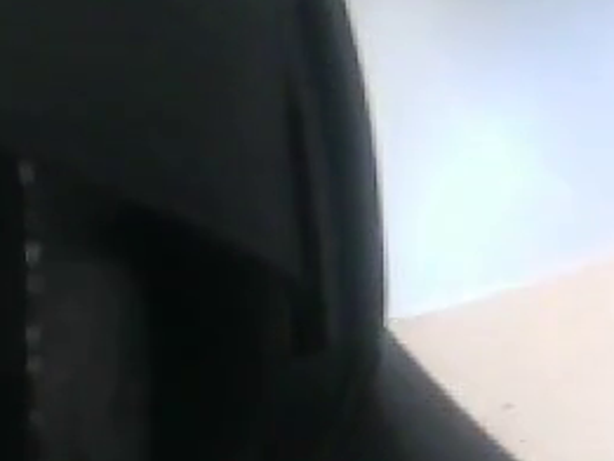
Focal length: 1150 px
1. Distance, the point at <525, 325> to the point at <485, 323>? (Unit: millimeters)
10 millimeters
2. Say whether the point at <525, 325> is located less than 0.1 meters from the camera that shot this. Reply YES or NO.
NO
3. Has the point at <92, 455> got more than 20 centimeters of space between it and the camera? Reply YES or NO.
NO
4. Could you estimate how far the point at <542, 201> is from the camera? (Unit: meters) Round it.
0.26 meters
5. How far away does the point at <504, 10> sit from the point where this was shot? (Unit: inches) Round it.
10 inches
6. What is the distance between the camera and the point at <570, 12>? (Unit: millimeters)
253 millimeters
